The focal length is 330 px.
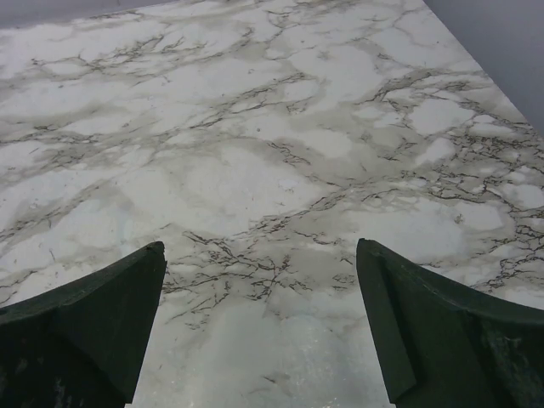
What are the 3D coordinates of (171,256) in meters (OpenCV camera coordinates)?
(-0.072, 0.035, 0.232)

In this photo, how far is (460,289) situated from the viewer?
88 millimetres

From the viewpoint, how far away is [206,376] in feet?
0.623

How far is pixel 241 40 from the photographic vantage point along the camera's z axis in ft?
1.218

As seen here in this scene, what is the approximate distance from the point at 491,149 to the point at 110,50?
15.74 inches

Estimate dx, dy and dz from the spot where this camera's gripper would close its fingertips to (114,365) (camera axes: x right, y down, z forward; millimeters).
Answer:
(-44, 30, -48)

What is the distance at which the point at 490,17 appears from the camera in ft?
1.097

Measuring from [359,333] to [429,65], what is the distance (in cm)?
27.4

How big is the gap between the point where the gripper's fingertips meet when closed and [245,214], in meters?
0.100

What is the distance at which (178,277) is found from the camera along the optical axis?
223 mm

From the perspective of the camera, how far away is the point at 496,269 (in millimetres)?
216

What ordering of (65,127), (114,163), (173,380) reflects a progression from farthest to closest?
1. (65,127)
2. (114,163)
3. (173,380)

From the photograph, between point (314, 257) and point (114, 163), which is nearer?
point (314, 257)

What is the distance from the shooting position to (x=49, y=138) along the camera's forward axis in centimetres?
30.1

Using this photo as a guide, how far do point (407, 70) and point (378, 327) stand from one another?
28.9cm

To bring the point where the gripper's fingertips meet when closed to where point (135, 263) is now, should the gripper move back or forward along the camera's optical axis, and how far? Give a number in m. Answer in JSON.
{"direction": "back", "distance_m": 0.031}

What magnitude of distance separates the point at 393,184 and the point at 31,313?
0.236 m

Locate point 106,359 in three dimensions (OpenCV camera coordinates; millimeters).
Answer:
(-50, 45, 98)

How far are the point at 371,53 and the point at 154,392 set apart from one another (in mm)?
353

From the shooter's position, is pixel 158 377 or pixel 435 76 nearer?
pixel 158 377

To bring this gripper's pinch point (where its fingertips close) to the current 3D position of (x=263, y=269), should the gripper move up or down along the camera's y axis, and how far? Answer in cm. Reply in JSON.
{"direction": "down", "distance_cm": 2.3}

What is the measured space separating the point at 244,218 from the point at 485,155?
200 millimetres

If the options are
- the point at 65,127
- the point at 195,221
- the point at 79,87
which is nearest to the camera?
the point at 195,221

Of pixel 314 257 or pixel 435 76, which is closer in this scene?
pixel 314 257

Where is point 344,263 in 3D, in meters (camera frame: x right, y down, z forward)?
(0.047, 0.038, 0.223)

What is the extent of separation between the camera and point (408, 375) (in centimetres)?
9.5

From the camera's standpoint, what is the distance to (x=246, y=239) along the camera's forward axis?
9.29 inches
